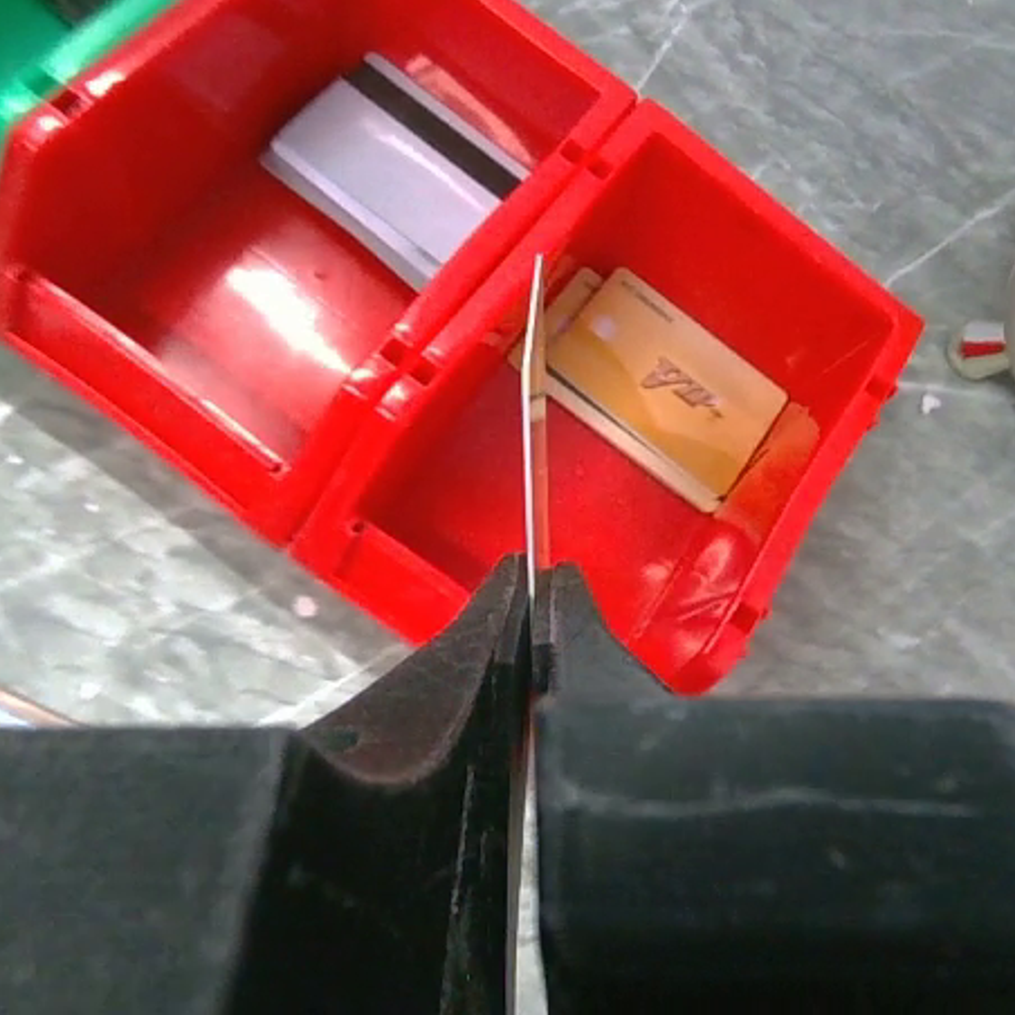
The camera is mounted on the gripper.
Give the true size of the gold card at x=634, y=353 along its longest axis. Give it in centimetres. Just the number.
8.7
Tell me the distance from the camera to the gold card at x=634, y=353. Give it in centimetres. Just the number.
34.1
